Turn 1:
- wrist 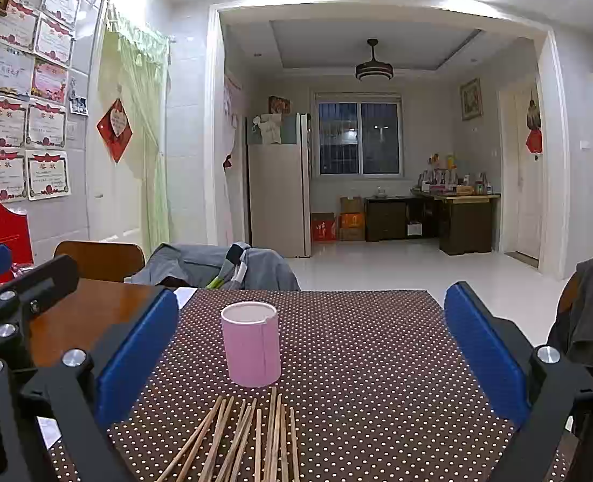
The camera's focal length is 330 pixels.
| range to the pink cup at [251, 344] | 0.44 meters |
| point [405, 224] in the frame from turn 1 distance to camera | 4.56 meters |
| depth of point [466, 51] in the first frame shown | 3.21 meters |
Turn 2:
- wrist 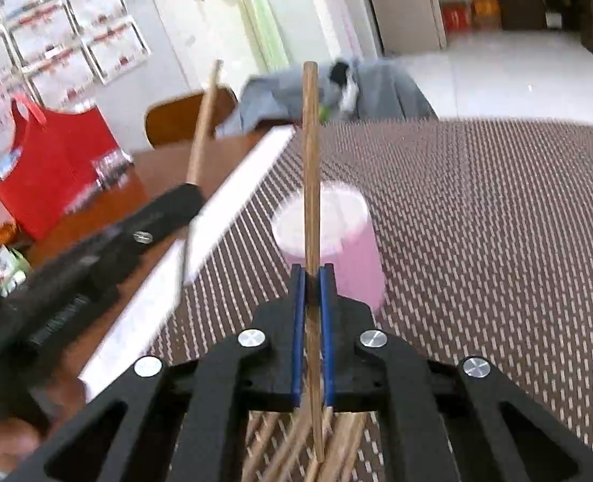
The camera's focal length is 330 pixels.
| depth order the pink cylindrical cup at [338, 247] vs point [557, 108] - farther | Point [557, 108] |
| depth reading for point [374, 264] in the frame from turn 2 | 0.26 meters |
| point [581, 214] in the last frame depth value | 0.29 meters |
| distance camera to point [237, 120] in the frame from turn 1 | 3.45 meters |
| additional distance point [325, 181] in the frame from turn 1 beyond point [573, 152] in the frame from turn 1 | 2.82 meters |
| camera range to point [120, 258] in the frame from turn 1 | 1.06 meters |
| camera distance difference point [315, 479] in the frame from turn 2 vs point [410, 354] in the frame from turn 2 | 0.14 meters |
